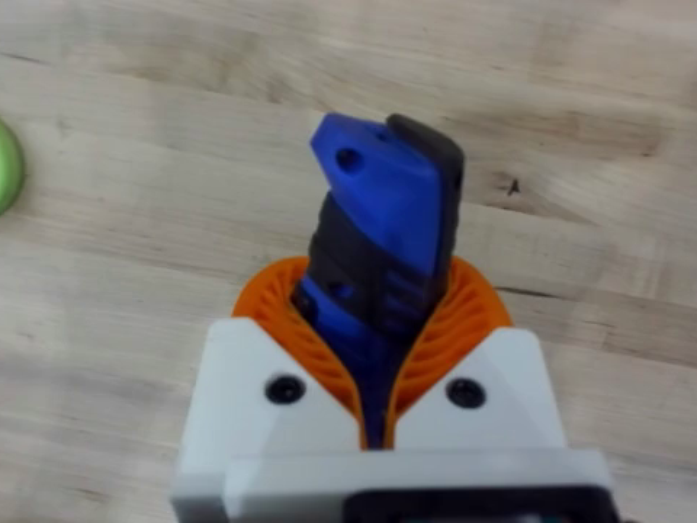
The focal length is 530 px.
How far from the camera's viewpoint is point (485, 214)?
41.4cm

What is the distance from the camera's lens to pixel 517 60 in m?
0.401

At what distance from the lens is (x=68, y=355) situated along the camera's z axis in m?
0.436

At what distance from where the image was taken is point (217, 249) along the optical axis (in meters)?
0.422

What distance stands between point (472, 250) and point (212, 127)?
0.734ft

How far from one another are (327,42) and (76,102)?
198 millimetres

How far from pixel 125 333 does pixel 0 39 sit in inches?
9.60

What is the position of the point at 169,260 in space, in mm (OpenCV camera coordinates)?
(-142, -1, 424)

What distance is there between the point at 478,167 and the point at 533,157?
4.3 cm

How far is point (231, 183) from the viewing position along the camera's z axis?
415mm

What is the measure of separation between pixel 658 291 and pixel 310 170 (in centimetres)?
29.2

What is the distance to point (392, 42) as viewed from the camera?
40.1cm

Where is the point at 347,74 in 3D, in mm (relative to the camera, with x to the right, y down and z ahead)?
(0, -143, 404)

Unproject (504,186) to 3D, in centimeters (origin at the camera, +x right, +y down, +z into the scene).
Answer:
(12.2, -5.8, 41.2)

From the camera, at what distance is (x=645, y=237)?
414 millimetres

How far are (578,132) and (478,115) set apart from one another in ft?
0.259

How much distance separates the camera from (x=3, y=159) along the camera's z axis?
15.63 inches

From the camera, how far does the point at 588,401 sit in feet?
1.407
